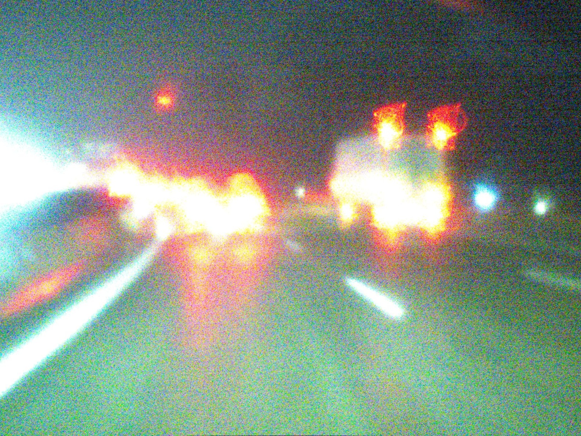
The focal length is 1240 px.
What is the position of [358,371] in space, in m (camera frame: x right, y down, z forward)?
(0.58, 1.29, 10.57)

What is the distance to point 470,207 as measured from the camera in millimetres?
50046

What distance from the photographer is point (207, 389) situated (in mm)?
9389

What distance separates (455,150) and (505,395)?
41.2m

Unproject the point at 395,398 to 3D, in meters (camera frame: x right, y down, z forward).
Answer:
(0.77, 1.32, 9.15)

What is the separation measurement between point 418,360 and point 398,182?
39271 millimetres

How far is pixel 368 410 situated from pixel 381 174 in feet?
136

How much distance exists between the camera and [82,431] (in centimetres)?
793

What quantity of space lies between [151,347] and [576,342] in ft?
14.0

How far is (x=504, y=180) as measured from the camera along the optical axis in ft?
203

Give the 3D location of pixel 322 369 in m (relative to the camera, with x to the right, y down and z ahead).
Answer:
(0.27, 1.27, 10.56)

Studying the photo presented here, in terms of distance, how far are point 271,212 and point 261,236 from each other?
730mm

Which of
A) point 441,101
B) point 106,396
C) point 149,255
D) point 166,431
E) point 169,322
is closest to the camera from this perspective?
point 166,431

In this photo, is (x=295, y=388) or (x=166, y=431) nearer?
(x=166, y=431)

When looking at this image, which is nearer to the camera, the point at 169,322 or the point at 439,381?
the point at 439,381

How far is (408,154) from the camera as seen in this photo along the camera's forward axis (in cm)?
4983

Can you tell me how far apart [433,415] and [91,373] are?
10.5ft

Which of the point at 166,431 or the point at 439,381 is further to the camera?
the point at 439,381

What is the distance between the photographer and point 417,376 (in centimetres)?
1047

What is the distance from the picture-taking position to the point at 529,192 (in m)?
61.5

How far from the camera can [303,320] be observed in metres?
14.6

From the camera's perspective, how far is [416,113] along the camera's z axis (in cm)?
4985

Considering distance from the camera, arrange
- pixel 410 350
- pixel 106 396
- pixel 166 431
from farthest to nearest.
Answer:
1. pixel 410 350
2. pixel 106 396
3. pixel 166 431
